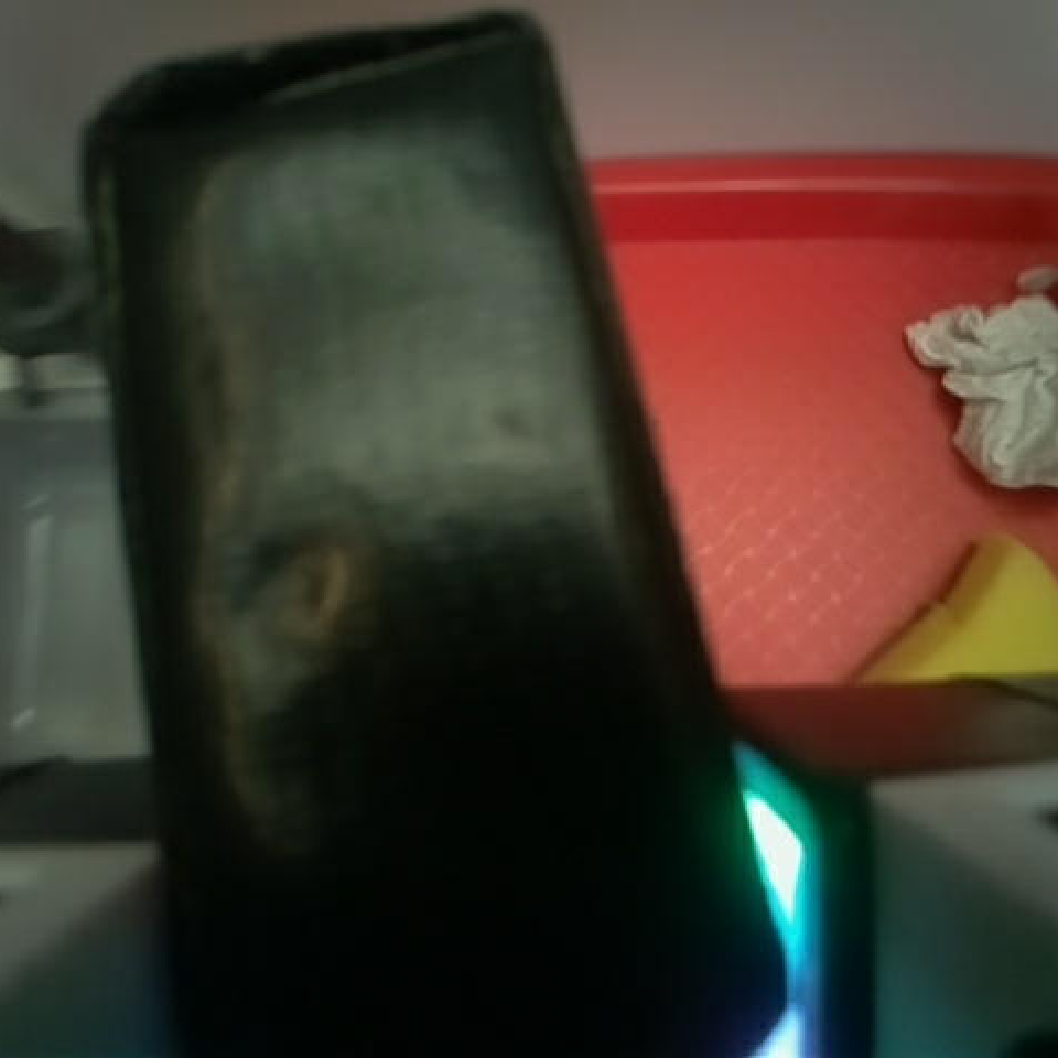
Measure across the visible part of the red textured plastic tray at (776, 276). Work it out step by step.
Real span: about 12.5 cm
Edge pixels: (920, 157), (920, 607)
Span in pixels = 607 - 157 = 450 px
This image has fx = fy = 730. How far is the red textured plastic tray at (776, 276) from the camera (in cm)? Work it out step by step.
Depth = focal length * real span / span in pixels = 730 * 12.5 / 450 = 20.3 cm
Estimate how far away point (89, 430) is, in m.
0.26
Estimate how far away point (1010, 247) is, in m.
0.20
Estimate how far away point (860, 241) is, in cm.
20.8
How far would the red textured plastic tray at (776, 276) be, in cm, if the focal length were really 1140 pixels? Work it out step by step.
Depth = focal length * real span / span in pixels = 1140 * 12.5 / 450 = 31.7 cm
